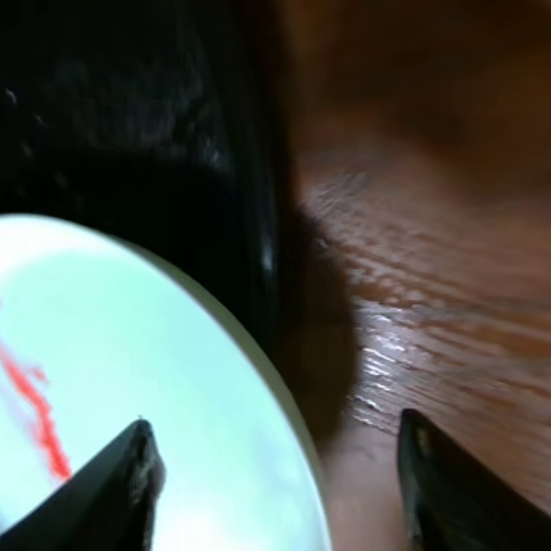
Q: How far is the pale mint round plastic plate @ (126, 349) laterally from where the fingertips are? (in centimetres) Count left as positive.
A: +4.4
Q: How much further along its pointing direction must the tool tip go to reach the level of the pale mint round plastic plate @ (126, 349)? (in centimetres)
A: 6.3
